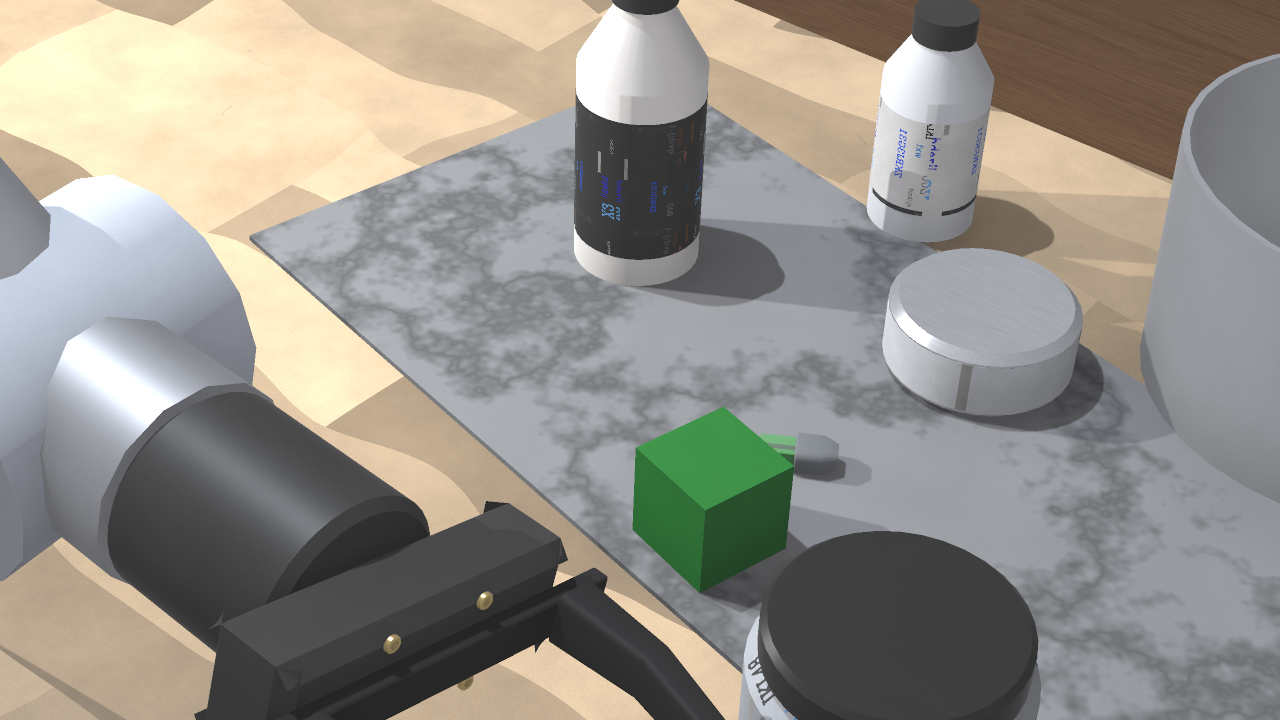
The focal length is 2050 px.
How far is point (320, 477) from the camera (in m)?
0.536
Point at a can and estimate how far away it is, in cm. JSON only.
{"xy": [982, 332], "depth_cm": 88.0}
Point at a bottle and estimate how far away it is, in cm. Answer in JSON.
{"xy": [931, 126], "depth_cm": 95.3}
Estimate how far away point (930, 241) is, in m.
0.993
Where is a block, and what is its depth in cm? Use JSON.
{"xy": [711, 498], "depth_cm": 77.9}
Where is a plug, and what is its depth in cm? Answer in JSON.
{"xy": [806, 452], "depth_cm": 85.2}
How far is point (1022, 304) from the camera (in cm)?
89.7
